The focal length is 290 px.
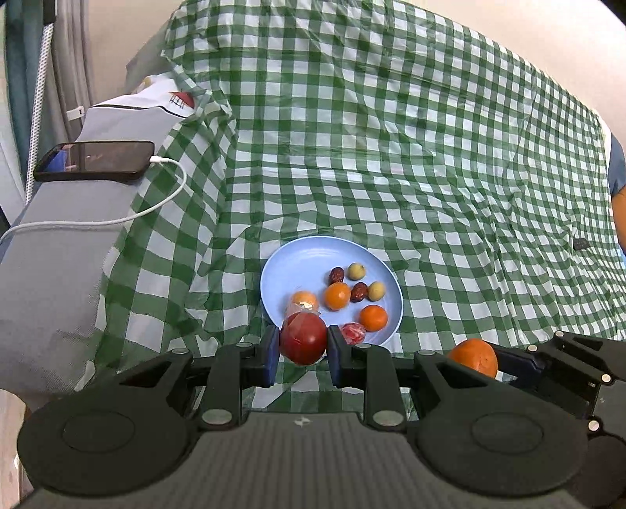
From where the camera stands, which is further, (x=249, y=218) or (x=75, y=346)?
(x=249, y=218)

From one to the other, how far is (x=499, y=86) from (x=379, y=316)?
0.798 meters

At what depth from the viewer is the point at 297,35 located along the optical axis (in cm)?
52.0

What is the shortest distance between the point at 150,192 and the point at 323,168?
42.1 centimetres

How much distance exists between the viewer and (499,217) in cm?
63.3

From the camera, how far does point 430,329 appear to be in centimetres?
39.6

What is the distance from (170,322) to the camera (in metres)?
0.242

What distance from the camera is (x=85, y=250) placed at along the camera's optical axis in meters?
0.212

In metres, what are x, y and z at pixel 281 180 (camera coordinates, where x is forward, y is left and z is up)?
(0.579, 0.048, 0.164)

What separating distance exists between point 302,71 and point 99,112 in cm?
44.7

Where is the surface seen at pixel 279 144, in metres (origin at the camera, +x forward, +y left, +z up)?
(0.636, 0.058, 0.271)

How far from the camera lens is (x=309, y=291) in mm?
372

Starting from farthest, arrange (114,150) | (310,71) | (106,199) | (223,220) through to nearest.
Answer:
(310,71) → (223,220) → (114,150) → (106,199)

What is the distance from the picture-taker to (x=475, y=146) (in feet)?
2.269

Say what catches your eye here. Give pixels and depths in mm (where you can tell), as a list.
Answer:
- phone (94,161): 266 mm
- green checked cloth (391,157): 671 mm
- white cable (135,216)
- blue plate (297,262): 430 mm
- wrapped red fruit (303,340): 131 mm

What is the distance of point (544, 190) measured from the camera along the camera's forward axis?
696 mm

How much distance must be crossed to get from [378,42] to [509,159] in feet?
1.719

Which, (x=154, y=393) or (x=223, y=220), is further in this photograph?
(x=223, y=220)
